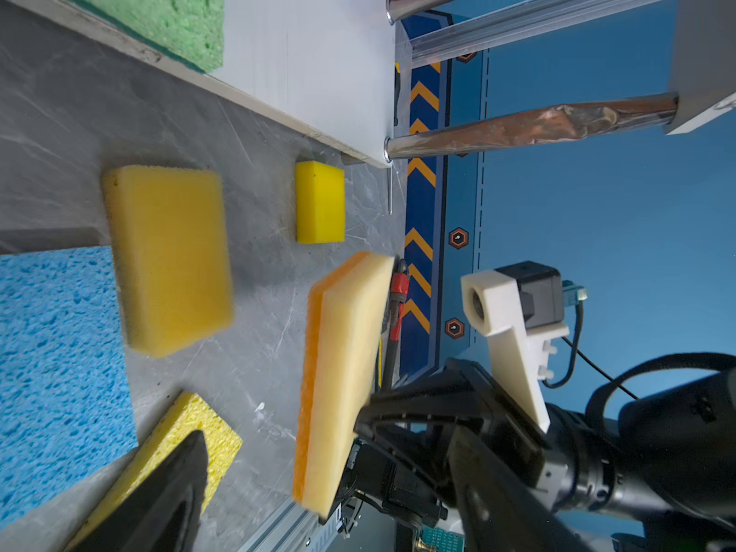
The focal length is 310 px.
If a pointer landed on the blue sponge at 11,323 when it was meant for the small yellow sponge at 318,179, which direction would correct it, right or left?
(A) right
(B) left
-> A
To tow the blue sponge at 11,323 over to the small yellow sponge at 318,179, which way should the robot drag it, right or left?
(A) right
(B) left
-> A
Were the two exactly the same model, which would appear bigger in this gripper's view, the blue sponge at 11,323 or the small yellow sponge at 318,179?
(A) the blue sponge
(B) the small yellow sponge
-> A
